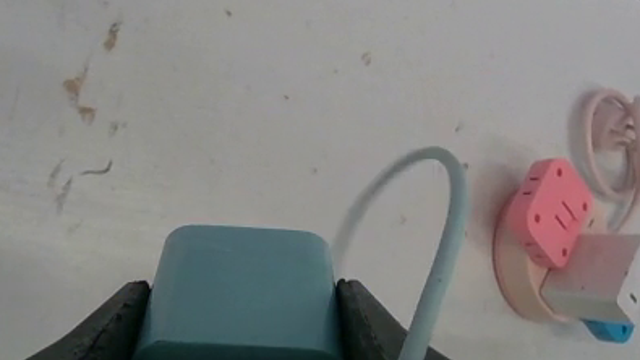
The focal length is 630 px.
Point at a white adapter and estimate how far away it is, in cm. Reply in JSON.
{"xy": [603, 284], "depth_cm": 39.4}
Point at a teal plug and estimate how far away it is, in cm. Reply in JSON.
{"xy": [240, 320], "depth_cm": 12.0}
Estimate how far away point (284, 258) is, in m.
0.14
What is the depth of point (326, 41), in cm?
38.3
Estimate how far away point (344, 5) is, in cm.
39.3
